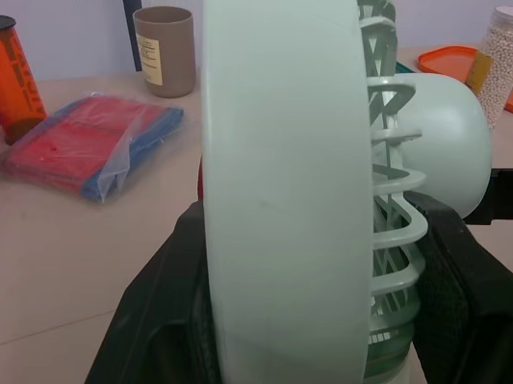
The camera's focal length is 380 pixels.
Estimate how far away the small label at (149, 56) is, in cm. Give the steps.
Real span ~ 5.5 cm
Endpoints: (147, 38), (154, 84)
Span in pixels = sqrt((154 - 147)**2 + (84 - 38)**2) = 47 px
Distance = focal length * real span / span in pixels = 380 * 5.5 / 47 = 44.5 cm
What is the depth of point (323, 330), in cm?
5.7
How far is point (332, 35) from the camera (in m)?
0.060
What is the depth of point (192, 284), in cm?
6.2
